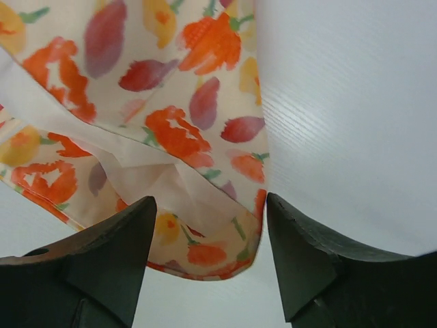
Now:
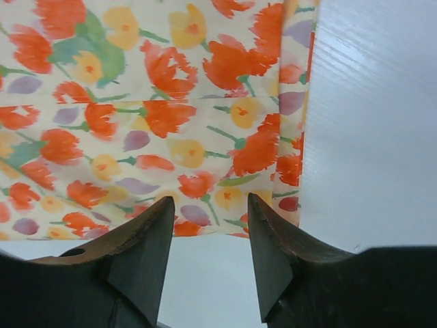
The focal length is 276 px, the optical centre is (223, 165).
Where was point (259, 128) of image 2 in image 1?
moved
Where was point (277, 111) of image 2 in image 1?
moved
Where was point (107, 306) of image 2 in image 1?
on the gripper
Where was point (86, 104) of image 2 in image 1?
moved
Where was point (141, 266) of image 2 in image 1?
on the gripper
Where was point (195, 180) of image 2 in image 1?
moved
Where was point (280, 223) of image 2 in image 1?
on the gripper
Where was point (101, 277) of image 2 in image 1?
on the gripper
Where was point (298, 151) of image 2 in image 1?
moved
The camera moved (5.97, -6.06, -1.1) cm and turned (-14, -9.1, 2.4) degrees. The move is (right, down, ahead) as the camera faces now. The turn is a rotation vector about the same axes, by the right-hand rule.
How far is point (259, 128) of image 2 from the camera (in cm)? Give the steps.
Same point in image 1: it moved, so can't triangulate
Estimated depth ≈ 20.6 cm
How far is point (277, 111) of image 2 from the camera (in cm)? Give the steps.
Same point in image 1: it moved, so can't triangulate
Estimated depth ≈ 20.1 cm
